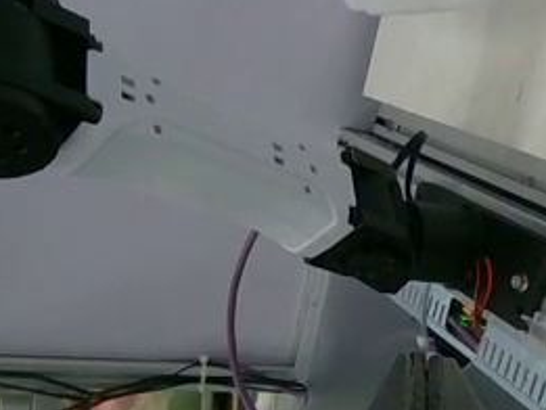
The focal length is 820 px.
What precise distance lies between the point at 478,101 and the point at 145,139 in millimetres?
325

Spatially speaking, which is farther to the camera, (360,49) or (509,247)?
(360,49)

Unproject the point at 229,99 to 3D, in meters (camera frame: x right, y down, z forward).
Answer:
(-0.042, -0.107, 0.879)

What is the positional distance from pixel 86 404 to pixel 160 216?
210 millimetres

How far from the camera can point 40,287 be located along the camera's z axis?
0.86 meters

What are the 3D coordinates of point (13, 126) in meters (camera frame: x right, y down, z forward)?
(-0.120, -0.036, 0.421)

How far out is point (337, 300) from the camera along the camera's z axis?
0.88 m

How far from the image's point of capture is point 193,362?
0.93 m

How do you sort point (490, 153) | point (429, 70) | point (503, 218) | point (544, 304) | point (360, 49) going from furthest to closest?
point (360, 49) > point (429, 70) > point (490, 153) > point (503, 218) > point (544, 304)

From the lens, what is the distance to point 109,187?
85.4cm

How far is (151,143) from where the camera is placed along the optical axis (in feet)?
1.53

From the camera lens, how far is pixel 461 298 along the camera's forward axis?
0.66 meters

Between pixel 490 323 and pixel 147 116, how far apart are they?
0.31 metres

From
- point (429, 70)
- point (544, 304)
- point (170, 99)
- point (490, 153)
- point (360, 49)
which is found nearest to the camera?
point (170, 99)

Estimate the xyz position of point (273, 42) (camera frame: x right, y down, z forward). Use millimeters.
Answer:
(3, -166, 877)

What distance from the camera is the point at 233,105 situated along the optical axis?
883 millimetres

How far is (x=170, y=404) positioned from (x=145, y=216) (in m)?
0.33

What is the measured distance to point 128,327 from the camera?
89.9 centimetres

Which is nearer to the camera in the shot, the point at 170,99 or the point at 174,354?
the point at 170,99

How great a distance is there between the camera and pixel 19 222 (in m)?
0.84

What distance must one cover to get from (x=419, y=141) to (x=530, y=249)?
184mm

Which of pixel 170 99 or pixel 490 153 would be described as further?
pixel 490 153

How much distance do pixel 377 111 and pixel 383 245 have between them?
0.35m
